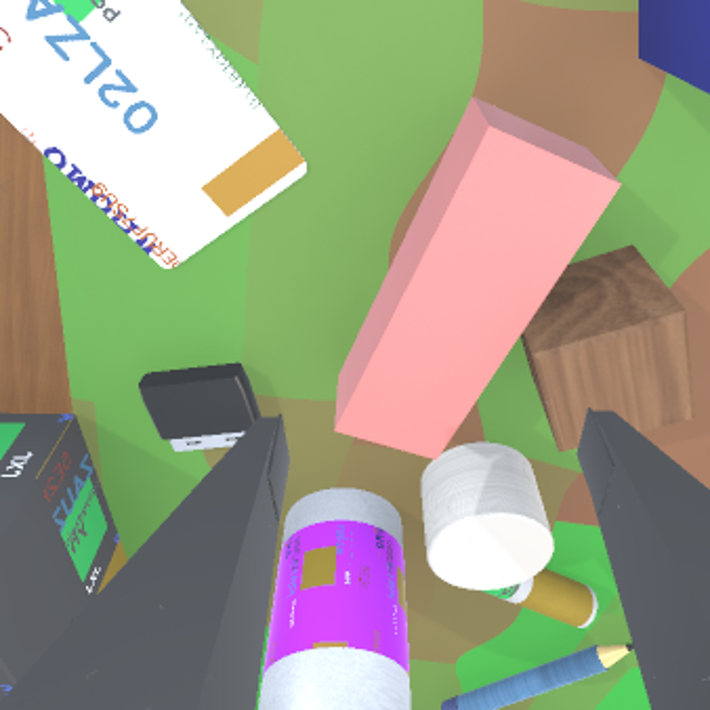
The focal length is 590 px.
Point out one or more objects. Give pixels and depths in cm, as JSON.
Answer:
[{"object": "plug", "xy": [200, 406], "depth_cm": 19.5}, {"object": "cylinder", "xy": [484, 517], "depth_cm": 18.9}, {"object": "card", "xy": [93, 53], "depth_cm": 13.8}, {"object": "bottle", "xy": [337, 675], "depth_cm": 17.6}, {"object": "block", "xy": [469, 278], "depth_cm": 14.3}]

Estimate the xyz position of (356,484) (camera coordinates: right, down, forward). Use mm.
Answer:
(1, 50, 230)

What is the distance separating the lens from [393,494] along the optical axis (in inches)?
9.17

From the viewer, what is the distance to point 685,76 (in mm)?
113

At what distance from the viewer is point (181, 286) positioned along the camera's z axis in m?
0.177

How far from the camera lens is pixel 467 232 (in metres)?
0.136

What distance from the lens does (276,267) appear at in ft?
0.566

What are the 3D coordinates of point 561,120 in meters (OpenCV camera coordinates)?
(0.053, -0.060, 0.144)

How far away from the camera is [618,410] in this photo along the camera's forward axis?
153 mm

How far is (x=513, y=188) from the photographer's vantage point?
0.423ft

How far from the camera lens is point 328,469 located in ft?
0.737
